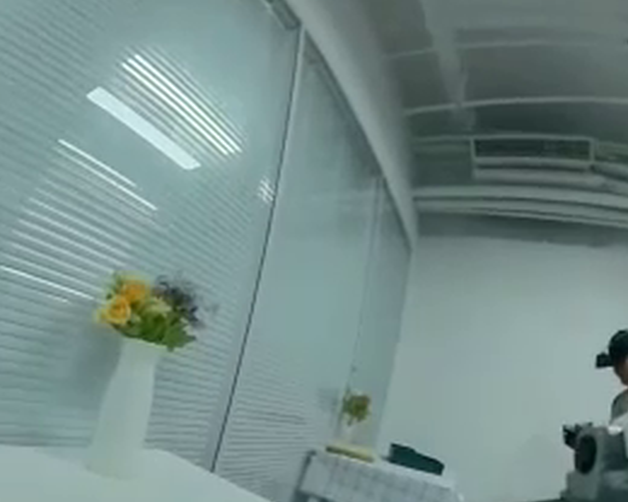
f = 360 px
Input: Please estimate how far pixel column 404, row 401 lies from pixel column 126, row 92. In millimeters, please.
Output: 2990
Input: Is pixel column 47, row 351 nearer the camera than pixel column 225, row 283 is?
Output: Yep
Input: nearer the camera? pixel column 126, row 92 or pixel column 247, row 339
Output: pixel column 126, row 92
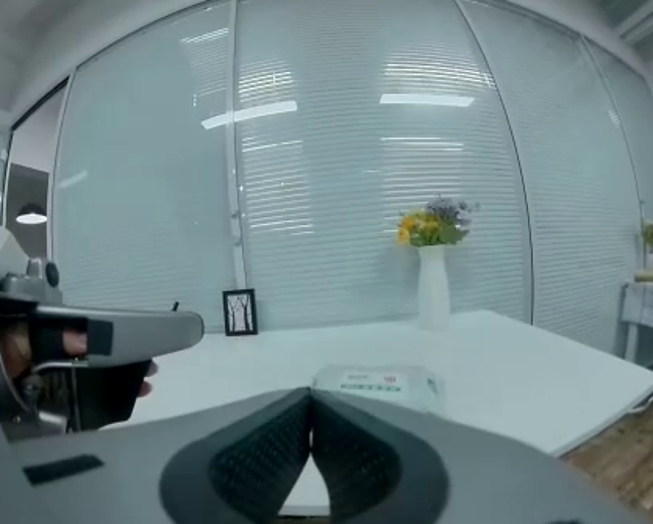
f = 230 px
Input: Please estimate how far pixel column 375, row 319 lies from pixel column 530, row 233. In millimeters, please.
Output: 712
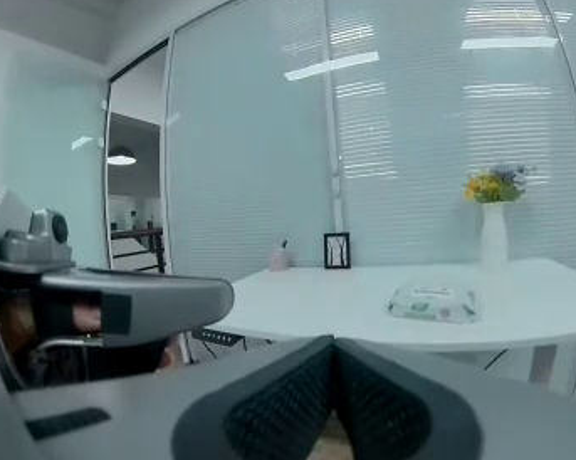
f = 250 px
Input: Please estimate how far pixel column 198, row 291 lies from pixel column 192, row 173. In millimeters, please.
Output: 1439
